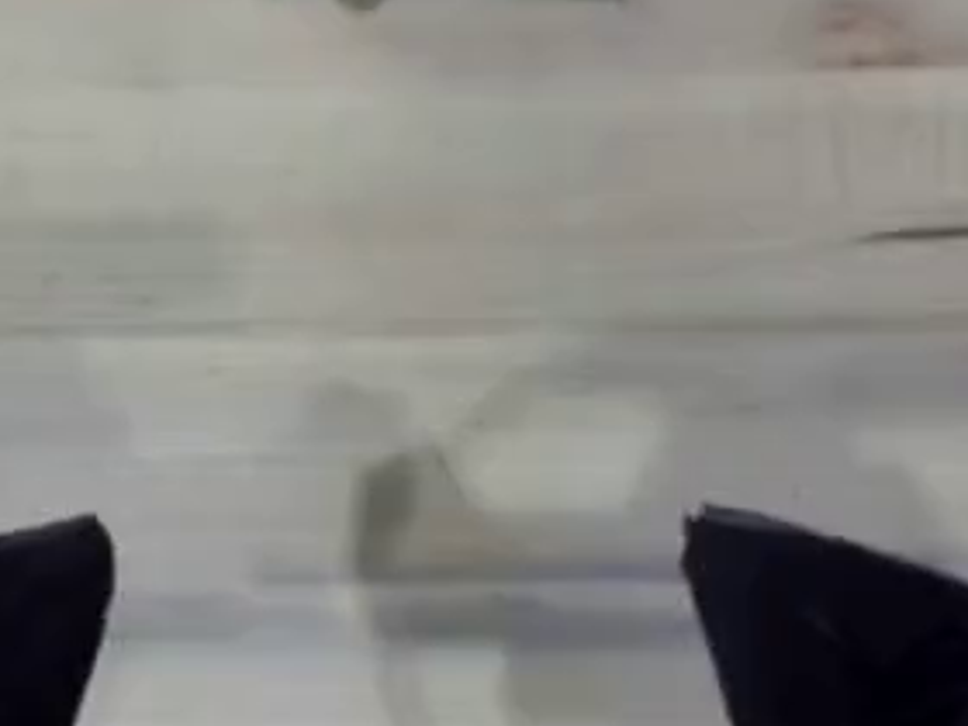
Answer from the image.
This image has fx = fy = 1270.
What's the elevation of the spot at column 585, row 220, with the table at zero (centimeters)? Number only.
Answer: 0.0
